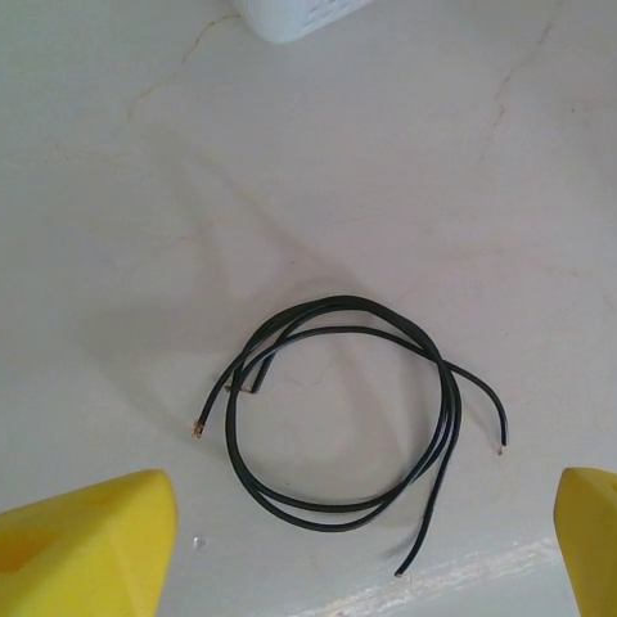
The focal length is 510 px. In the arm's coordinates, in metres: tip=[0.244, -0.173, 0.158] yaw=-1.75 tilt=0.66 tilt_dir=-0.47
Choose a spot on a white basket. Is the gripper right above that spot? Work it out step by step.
White basket: at (288, 26)
Spot straight below the gripper: (298, 438)
Gap right in the picture ≈ -0.009 m
Gap up in the picture ≈ 0.186 m
Picture right, in the arm's axes = (cos(yaw), sin(yaw)) = (cos(-1.75), sin(-1.75)) = (-0.178, -0.984)
Picture up, in the arm's axes = (-sin(yaw), cos(yaw)) = (0.984, -0.178)
Move = gap right × picture right + gap up × picture up = -0.009 × (-0.178, -0.984) + 0.186 × (0.984, -0.178) = (0.185, -0.024) m
New position = tip + move = (0.244, -0.173) + (0.185, -0.024) = (0.429, -0.197) m
Distance to move = √(0.185² + (-0.024)²) = 0.187 m
Lined up (within 0.02 m)? 0.187 ≥ 0.02, so no
